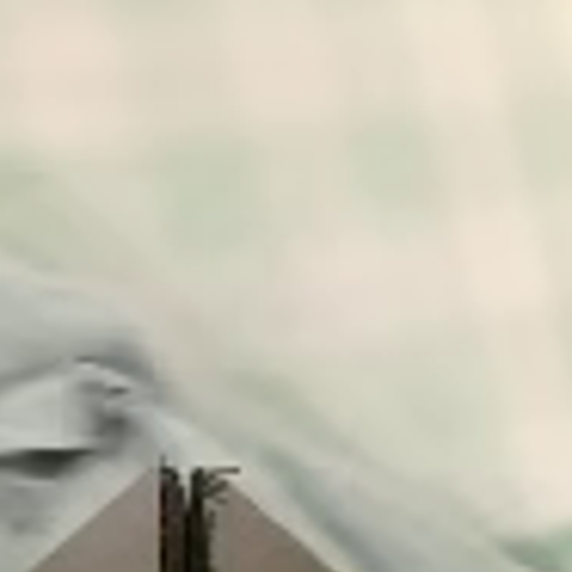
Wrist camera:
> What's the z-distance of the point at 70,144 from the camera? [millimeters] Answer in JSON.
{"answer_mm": 465}
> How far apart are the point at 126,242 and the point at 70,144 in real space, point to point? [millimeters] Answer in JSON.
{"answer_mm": 36}
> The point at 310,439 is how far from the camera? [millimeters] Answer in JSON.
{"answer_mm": 502}
